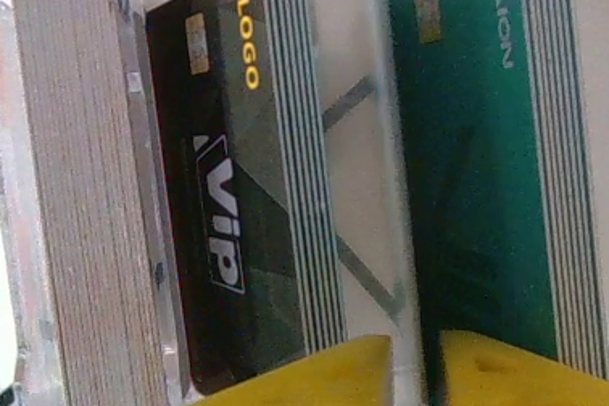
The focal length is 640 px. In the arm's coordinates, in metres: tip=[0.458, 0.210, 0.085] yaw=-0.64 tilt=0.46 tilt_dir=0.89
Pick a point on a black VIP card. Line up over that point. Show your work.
Black VIP card: pixel (210, 39)
Spot straight below the gripper: (407, 263)
Gap right in the image ~ -0.035 m
Gap up in the image ~ 0.052 m
Image right, in the arm's axes = (cos(yaw), sin(yaw)) = (cos(-0.64), sin(-0.64)) = (0.802, -0.597)
Image up, in the arm's axes = (-sin(yaw), cos(yaw)) = (0.597, 0.802)
Move = gap right * image right + gap up * image up = -0.035 * (0.802, -0.597) + 0.052 * (0.597, 0.802) = (0.003, 0.063) m
Goal = tip + move = (0.458, 0.210) + (0.003, 0.063) = (0.461, 0.273) m
Length of the move = sqrt(0.003**2 + 0.063**2) = 0.063 m
Lined up before moving (within 0.02 m)? 0.063 >= 0.02, so no
